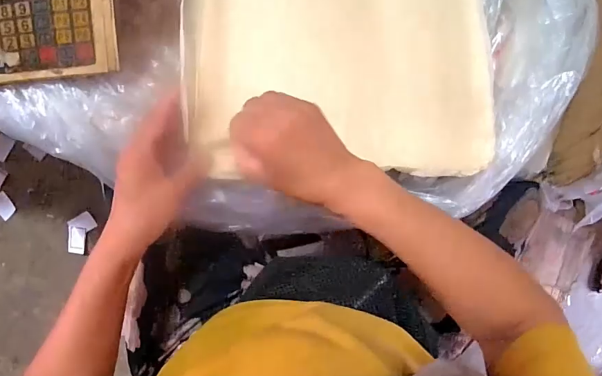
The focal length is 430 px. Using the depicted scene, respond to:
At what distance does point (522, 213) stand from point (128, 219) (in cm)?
48.7

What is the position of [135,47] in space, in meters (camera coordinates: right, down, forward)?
(-0.157, -0.139, 0.376)

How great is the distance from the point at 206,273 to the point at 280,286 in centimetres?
8.2

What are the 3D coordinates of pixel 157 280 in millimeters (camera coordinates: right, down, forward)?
(-152, 101, 433)

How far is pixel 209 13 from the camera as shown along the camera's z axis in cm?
39.0

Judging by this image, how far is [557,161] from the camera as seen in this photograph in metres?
0.507

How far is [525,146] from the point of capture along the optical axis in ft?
1.491

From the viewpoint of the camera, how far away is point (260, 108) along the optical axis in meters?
0.355

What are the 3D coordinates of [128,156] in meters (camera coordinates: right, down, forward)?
(-0.143, -0.027, 0.335)

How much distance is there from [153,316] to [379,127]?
314 mm

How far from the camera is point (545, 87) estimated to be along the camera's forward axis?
0.460m

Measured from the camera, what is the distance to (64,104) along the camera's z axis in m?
0.350

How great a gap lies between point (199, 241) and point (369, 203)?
0.209 meters

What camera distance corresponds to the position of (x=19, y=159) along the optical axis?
2.393 ft

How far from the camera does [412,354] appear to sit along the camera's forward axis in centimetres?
35.7

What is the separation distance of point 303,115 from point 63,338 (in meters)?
0.270

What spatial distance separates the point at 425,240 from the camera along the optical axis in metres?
0.328
